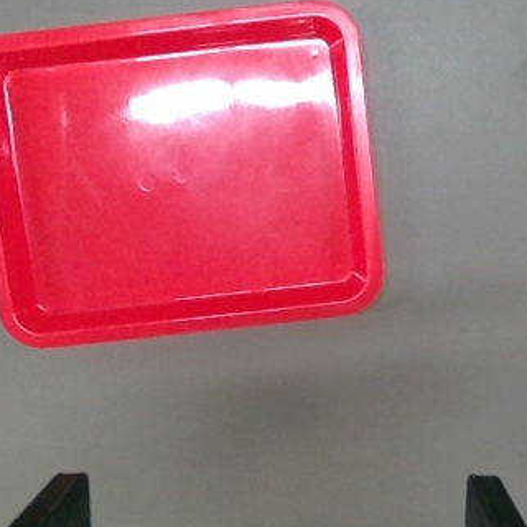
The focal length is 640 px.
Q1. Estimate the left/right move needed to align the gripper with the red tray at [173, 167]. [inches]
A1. Roughly 4.6 inches to the left for the red tray.

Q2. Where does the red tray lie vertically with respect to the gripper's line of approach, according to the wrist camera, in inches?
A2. Approximately 3.8 inches up.

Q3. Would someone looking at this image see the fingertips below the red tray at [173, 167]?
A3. Yes.

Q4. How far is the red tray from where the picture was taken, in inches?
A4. Looks like 22.0 inches.

